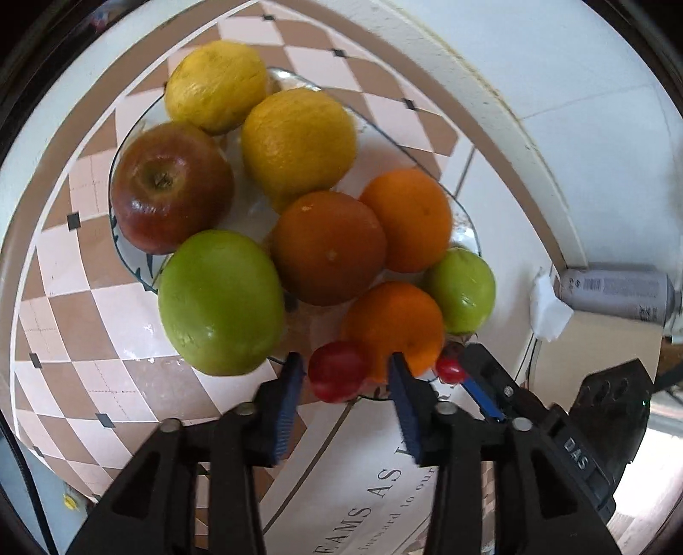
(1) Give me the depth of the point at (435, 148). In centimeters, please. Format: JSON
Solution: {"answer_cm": 21.3}
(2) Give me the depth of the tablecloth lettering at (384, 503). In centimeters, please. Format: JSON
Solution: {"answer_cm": 22.7}
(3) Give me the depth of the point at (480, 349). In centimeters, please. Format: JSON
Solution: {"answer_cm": 15.0}
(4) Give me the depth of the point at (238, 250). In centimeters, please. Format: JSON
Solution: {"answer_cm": 9.3}
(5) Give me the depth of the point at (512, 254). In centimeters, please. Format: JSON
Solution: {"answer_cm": 27.0}
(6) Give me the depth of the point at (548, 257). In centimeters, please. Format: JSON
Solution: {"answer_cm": 32.0}
